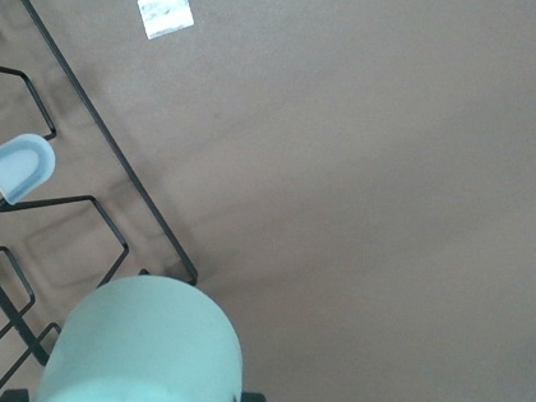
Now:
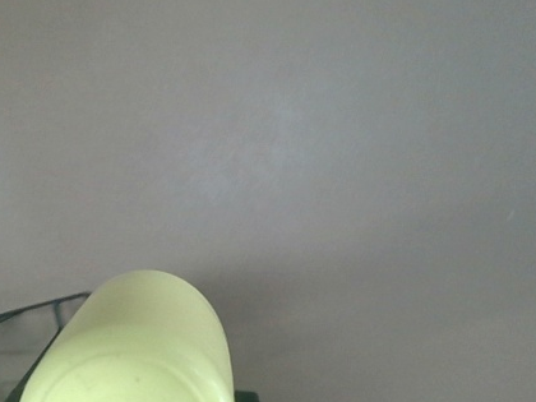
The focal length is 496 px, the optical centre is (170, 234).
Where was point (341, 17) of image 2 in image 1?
out of view
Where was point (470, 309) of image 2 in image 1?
out of view
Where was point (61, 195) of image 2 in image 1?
out of view
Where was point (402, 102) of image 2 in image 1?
out of view
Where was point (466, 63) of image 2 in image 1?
out of view
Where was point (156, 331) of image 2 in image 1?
moved
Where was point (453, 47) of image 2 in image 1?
out of view
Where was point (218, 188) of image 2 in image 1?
out of view
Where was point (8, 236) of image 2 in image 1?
out of view
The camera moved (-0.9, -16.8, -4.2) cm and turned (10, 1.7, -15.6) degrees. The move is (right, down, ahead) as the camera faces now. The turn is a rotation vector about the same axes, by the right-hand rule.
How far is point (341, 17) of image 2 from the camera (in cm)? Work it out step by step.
Same point in image 1: out of view, so can't triangulate
Depth by eye: about 34.7 cm
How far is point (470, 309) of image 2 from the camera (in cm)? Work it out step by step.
Same point in image 1: out of view, so can't triangulate
Depth by eye: about 34.5 cm
